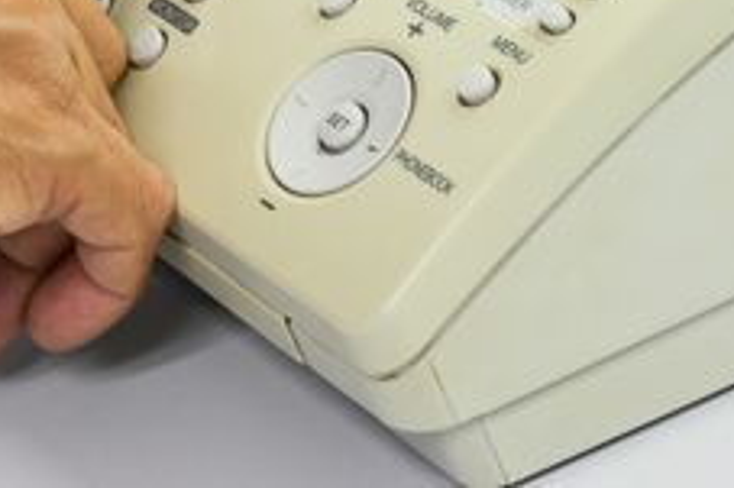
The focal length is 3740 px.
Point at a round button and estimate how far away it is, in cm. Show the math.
Position in the image: (337, 121)
Edge pixels: (279, 182), (399, 59)
Apparent size = sqrt((399 - 279)^2 + (182 - 59)^2) = 172 px
Physical size: about 3.7 cm
Depth = focal length * physical size / apparent size = 3740 * 3.7 / 172 = 80.5 cm
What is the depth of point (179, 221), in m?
0.829
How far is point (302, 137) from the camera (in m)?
0.817
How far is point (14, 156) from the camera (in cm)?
82.5
